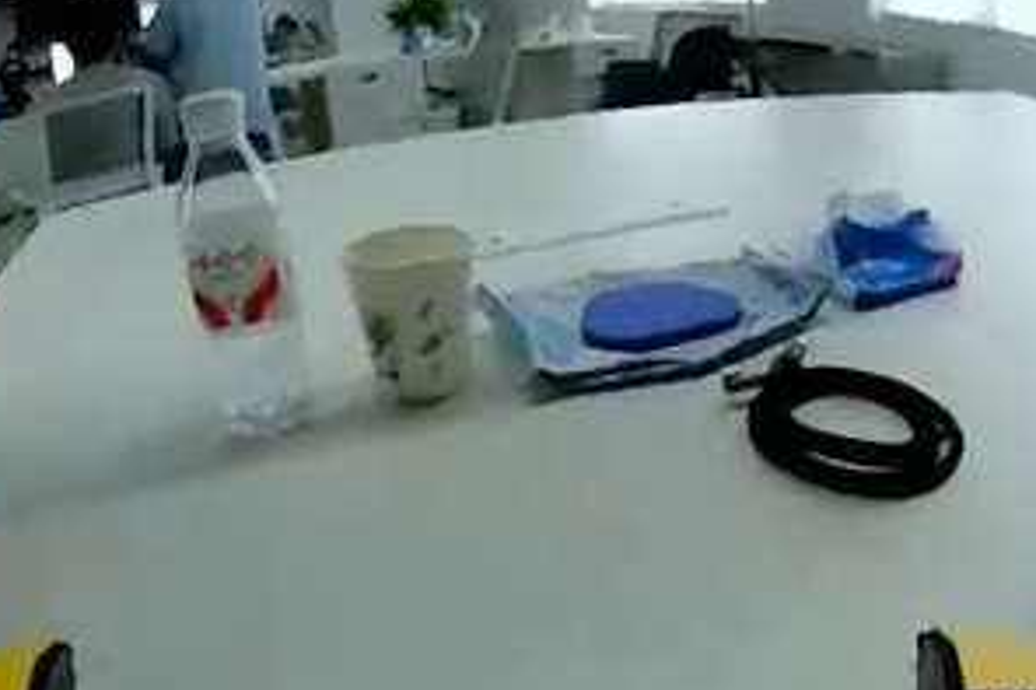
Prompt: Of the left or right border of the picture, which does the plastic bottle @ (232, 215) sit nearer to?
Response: left

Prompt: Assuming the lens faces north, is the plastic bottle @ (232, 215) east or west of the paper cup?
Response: west

